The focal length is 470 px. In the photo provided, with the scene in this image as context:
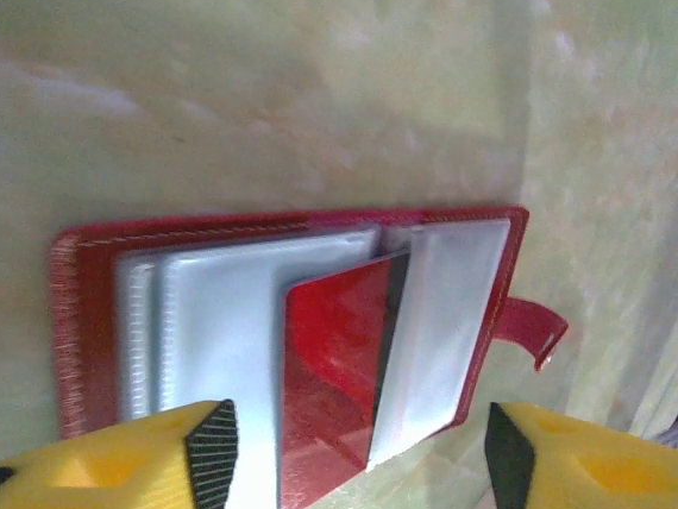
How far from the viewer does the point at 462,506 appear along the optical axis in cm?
27.3

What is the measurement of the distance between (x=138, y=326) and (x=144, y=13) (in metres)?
0.06

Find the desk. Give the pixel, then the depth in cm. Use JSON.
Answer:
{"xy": [331, 85], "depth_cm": 11.5}

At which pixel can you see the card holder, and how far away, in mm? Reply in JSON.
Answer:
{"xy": [87, 321], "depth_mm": 97}

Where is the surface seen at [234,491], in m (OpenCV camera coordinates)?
(-0.030, 0.067, 0.134)

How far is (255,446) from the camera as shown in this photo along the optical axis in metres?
0.13

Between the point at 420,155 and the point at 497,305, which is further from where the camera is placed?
the point at 497,305

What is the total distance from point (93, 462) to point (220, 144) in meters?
0.07

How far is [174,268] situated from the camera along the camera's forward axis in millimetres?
99

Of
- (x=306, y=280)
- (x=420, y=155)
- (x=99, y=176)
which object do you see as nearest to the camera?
(x=99, y=176)

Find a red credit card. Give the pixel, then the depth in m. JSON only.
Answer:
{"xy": [331, 370], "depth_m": 0.139}

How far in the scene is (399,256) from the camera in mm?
139

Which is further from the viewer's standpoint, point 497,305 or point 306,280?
point 497,305

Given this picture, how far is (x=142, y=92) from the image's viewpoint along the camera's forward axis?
92 mm

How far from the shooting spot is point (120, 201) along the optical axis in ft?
0.32

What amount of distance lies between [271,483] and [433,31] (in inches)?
5.50

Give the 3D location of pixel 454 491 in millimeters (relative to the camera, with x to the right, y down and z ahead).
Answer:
(64, 132, 257)

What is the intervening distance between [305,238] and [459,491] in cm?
21.4

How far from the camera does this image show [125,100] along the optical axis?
9.1cm

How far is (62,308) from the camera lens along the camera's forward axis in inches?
3.74
